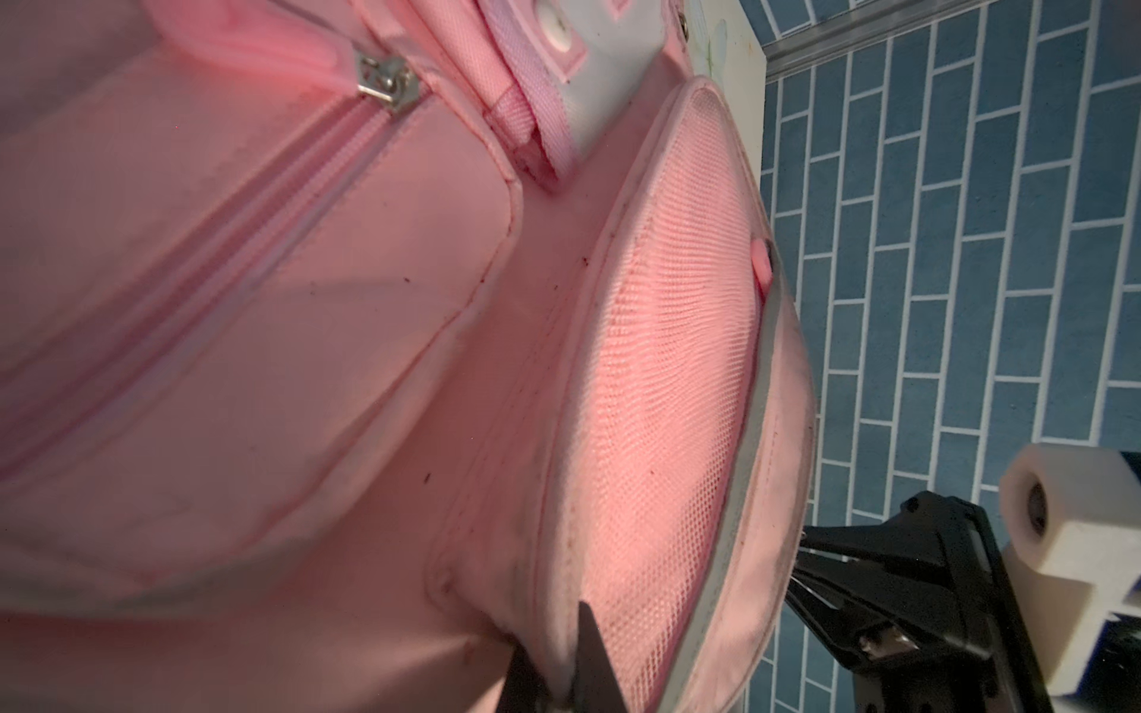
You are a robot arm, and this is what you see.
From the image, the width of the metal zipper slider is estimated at 0.012 metres.
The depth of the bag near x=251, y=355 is 0.067 metres.
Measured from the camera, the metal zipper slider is 0.082 metres away.
